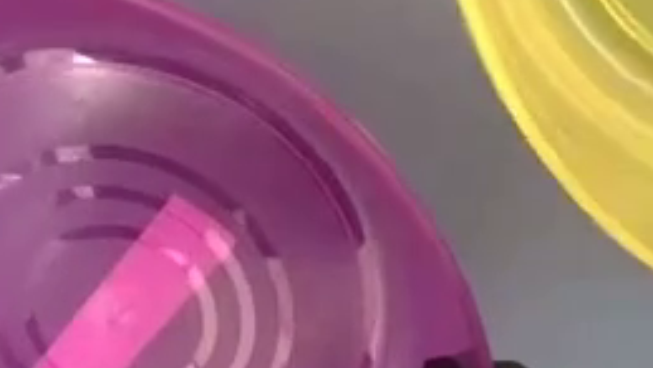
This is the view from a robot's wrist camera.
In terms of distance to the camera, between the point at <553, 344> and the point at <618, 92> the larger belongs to the point at <553, 344>.
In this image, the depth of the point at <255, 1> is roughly 13.3cm.
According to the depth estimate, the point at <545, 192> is 14.6cm from the camera.
